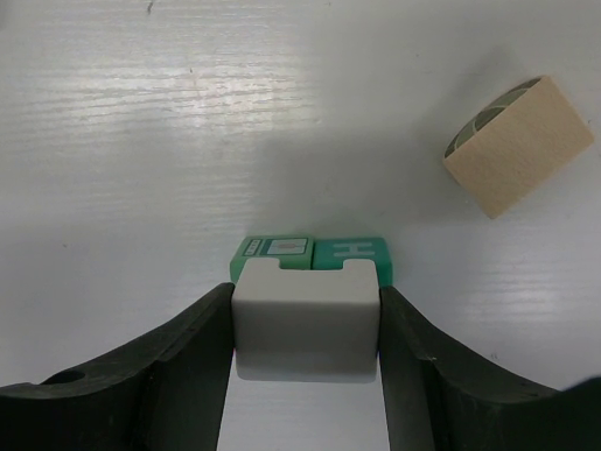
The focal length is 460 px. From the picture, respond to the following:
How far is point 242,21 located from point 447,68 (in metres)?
0.078

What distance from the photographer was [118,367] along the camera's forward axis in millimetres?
82

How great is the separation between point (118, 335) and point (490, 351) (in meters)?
0.170

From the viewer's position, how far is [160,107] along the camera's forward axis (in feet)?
0.597

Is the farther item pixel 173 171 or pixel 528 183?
pixel 173 171

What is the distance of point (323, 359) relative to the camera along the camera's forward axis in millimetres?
137

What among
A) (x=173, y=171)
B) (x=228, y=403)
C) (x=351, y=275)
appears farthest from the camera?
(x=228, y=403)

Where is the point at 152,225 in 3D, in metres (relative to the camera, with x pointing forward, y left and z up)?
(0.196, 0.062, 0.000)

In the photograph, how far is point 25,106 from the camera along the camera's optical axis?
7.31 inches

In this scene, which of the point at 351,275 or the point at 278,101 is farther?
the point at 278,101

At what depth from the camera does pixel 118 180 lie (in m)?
0.191

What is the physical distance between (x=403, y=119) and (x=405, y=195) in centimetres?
3.0

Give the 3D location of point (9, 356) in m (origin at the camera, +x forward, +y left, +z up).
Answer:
(0.219, 0.137, -0.062)

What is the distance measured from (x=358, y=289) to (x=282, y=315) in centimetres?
2.4

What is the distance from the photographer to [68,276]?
0.674 ft

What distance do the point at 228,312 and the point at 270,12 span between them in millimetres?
110

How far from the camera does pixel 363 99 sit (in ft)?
0.576

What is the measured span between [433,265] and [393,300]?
0.240 ft

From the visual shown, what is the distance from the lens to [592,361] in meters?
0.200

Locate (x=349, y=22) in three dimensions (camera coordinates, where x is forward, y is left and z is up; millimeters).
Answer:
(168, -18, 74)

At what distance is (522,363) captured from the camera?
0.203 m

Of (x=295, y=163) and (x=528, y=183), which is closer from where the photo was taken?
(x=528, y=183)

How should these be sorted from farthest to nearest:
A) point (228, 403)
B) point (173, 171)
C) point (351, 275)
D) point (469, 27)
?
point (228, 403), point (173, 171), point (469, 27), point (351, 275)
